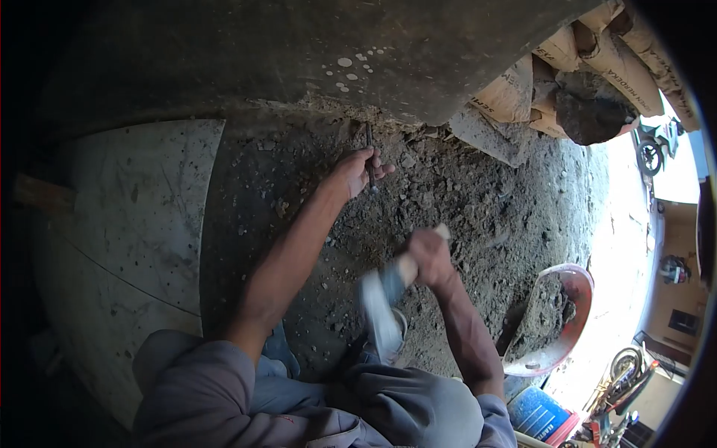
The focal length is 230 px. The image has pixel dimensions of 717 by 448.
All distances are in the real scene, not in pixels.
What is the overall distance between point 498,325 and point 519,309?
9.3 centimetres

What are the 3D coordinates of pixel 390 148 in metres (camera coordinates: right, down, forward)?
(0.060, -0.202, 0.519)

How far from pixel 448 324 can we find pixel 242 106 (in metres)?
0.559

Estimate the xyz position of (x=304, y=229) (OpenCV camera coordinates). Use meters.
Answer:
(-0.089, -0.007, 0.333)

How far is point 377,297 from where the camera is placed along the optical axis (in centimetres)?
27.2

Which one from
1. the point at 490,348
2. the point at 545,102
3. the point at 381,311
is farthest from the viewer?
the point at 545,102

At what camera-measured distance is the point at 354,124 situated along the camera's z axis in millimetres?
497

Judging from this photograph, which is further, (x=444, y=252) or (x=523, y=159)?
(x=523, y=159)

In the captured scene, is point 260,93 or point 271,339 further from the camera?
point 271,339

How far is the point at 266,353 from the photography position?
1.457 feet

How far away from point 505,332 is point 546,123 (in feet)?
2.221

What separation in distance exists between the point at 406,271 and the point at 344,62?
29.1cm

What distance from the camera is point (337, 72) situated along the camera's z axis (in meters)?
0.232

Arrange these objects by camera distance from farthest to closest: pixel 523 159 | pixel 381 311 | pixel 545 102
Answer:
pixel 523 159
pixel 545 102
pixel 381 311

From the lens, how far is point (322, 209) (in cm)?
35.0

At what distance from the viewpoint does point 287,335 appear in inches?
21.41

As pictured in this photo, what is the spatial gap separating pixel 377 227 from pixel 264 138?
355mm

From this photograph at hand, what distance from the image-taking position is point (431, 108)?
0.933 feet

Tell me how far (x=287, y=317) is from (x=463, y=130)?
606 mm

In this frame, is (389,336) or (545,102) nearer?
(389,336)

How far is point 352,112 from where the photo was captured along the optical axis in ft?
1.144

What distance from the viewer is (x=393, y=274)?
1.002 ft

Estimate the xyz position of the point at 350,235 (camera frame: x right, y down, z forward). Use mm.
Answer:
(-34, 4, 533)
